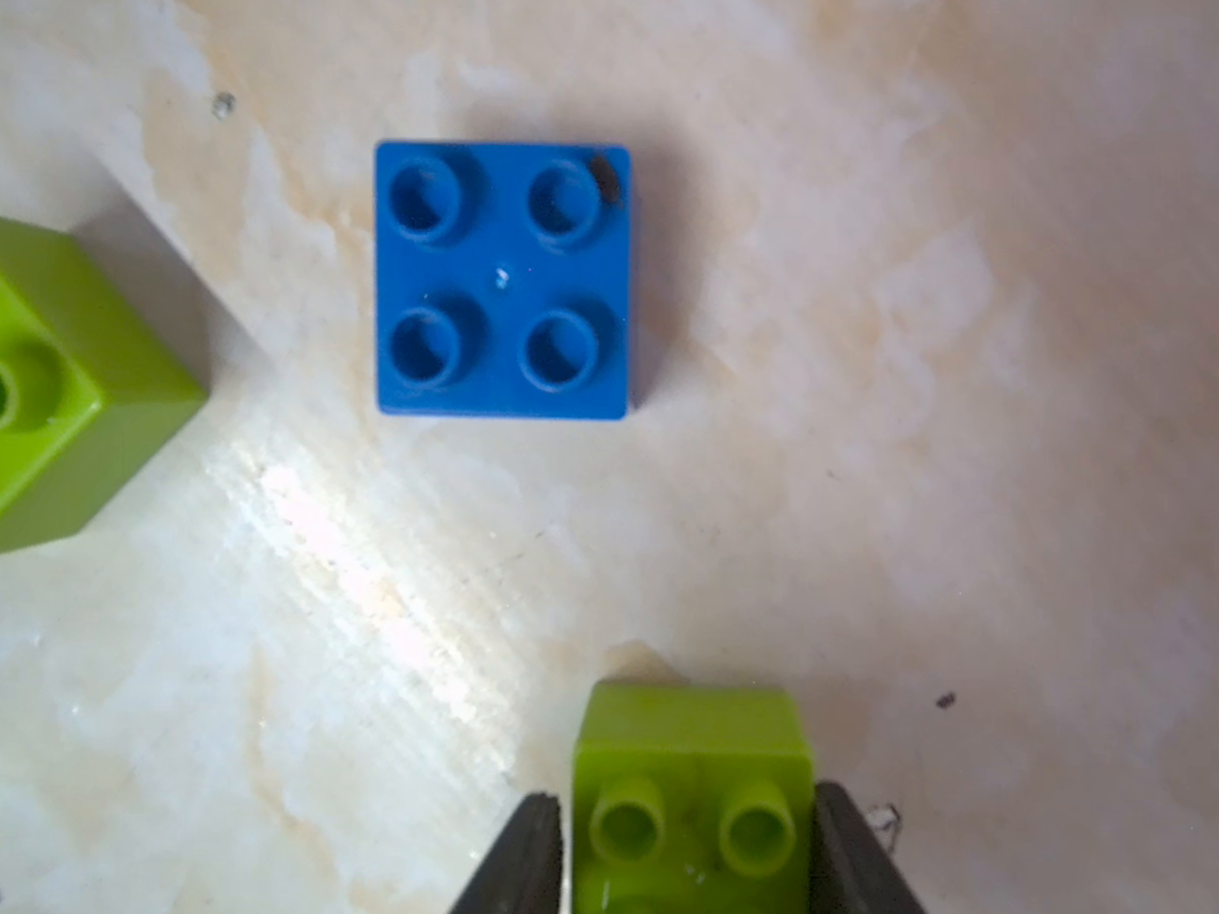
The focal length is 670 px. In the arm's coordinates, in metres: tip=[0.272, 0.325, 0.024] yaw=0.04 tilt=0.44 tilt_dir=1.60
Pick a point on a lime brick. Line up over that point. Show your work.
Lime brick: at (694, 895)
Going straight down, the gripper lands at: (686, 830)
Offset right in the picture: about 0.001 m
Offset up in the picture: about -0.002 m
Picture right, in the arm's axes = (cos(yaw), sin(yaw)) = (cos(0.04), sin(0.04)) = (0.999, 0.040)
Picture up, in the arm's axes = (-sin(yaw), cos(yaw)) = (-0.040, 0.999)
Move = offset right * picture right + offset up * picture up = 0.001 * (0.999, 0.040) + (-0.002) * (-0.040, 0.999) = (0.001, -0.002) m
New position = tip + move = (0.272, 0.325) + (0.001, -0.002) = (0.273, 0.323) m
Length of the move = sqrt(0.001^2 + (-0.002)^2) = 0.002 m
Lined up before moving (within 0.02 m)? 0.002 < 0.02, so yes
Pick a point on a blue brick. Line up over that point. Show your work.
Blue brick: at (501, 275)
Going straight down, the gripper lands at: (686, 830)
Offset right in the picture: about -0.023 m
Offset up in the picture: about 0.071 m
Picture right, in the arm's axes = (cos(yaw), sin(yaw)) = (cos(0.04), sin(0.04)) = (0.999, 0.040)
Picture up, in the arm's axes = (-sin(yaw), cos(yaw)) = (-0.040, 0.999)
Move = offset right * picture right + offset up * picture up = -0.023 * (0.999, 0.040) + 0.071 * (-0.040, 0.999) = (-0.026, 0.070) m
New position = tip + move = (0.272, 0.325) + (-0.026, 0.070) = (0.246, 0.395) m
Length of the move = sqrt((-0.026)^2 + 0.070^2) = 0.075 m
Lined up before moving (within 0.02 m)? 0.075 >= 0.02, so no
